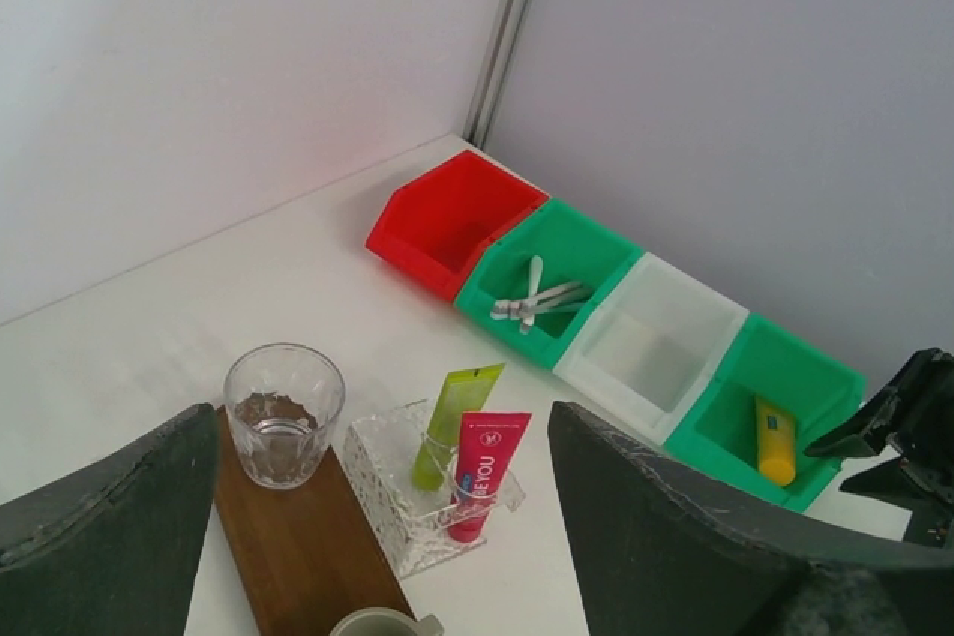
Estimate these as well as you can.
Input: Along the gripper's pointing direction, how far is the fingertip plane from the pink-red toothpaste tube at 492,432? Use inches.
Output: 5.6 inches forward.
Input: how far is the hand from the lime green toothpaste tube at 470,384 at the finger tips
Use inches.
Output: Roughly 11.8 inches.
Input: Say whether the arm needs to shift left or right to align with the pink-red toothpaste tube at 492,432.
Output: Right, I think.
